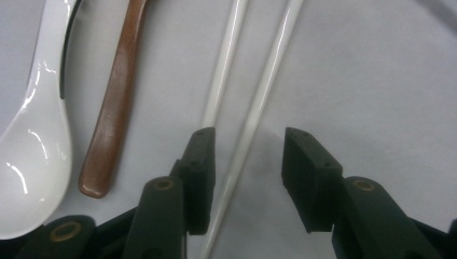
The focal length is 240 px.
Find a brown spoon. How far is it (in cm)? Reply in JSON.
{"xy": [104, 152], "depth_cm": 11.8}
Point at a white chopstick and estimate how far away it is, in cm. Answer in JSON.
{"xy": [259, 99], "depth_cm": 12.2}
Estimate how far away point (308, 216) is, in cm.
7.4
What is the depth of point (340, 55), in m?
0.12
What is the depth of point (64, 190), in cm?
11.2
